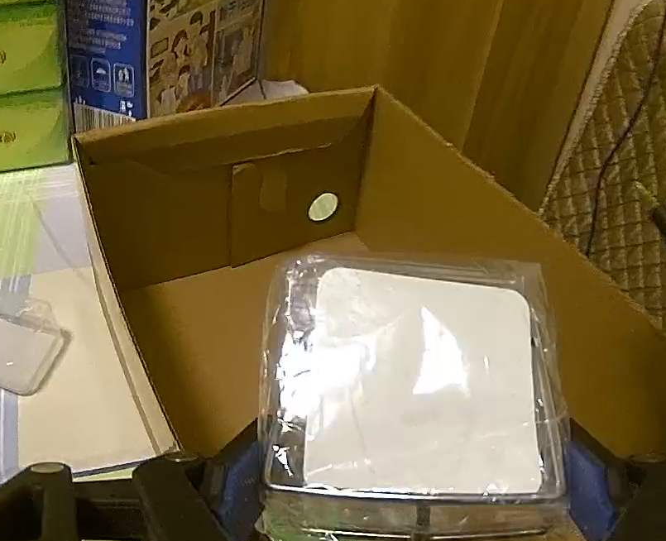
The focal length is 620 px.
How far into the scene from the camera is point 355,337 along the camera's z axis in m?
0.141

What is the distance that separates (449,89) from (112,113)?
1.514ft

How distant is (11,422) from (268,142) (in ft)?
0.785

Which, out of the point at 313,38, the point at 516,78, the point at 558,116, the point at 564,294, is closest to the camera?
the point at 564,294

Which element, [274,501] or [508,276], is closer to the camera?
[274,501]

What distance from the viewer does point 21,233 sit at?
45.3cm

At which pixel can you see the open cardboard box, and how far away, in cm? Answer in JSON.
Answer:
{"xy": [430, 150], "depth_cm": 37.7}

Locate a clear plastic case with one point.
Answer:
(419, 380)

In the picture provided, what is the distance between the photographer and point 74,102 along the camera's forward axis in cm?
51.7

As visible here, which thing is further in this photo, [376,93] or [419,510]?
[376,93]

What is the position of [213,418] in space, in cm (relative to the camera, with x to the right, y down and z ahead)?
(-7.2, 8.6, 35.2)

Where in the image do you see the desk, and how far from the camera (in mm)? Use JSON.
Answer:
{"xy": [16, 248], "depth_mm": 440}

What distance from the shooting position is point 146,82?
0.486m

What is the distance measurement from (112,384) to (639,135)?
0.673 m

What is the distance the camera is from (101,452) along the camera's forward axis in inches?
12.83

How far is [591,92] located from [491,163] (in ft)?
0.628

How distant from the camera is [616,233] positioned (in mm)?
755

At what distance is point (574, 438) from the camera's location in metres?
0.123

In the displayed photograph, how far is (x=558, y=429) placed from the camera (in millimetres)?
124

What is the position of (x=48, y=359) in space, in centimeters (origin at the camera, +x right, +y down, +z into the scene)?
(-18.5, 5.6, 36.7)
